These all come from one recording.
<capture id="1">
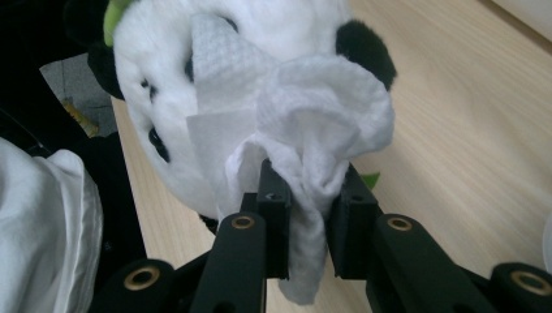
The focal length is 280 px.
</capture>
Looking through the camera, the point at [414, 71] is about 22 centimetres away.
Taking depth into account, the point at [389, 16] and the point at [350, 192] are 24 centimetres apart.
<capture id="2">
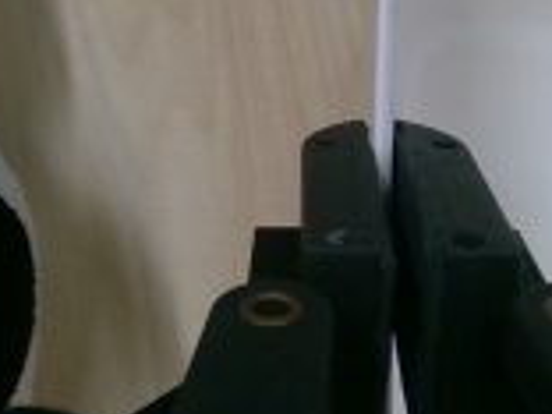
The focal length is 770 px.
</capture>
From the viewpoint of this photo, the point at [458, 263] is 7 centimetres away.
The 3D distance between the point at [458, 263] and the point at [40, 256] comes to 19 centimetres.
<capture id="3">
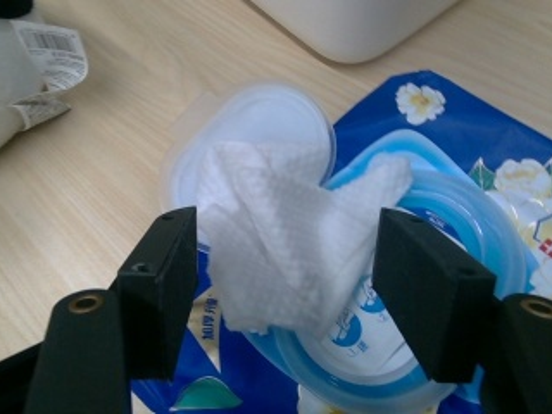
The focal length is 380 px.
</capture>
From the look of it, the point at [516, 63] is 24 centimetres from the camera.
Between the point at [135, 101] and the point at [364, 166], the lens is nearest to the point at [364, 166].
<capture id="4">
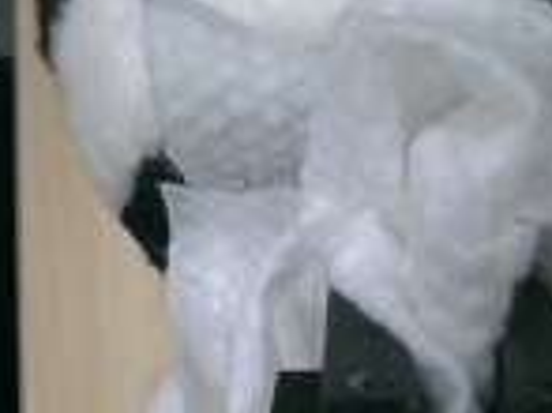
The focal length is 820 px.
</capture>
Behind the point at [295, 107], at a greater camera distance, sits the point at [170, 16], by 2 centimetres.
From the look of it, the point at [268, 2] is 12 centimetres from the camera.
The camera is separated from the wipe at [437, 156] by 8 centimetres.
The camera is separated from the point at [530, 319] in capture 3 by 6 centimetres.
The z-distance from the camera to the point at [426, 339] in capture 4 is 9 centimetres.
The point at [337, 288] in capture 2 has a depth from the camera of 8 centimetres.
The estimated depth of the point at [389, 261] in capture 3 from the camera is 10 centimetres.
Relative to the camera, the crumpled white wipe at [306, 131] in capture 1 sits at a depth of 9 centimetres.
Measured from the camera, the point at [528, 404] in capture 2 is 7 centimetres away.
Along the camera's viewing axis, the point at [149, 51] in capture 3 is 26 centimetres out.
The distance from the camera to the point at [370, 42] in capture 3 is 22 centimetres.
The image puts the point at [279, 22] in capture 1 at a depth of 9 centimetres.
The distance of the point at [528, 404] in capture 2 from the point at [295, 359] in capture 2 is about 2 centimetres.
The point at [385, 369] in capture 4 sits 8 centimetres from the camera.
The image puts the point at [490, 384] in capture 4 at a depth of 9 centimetres.
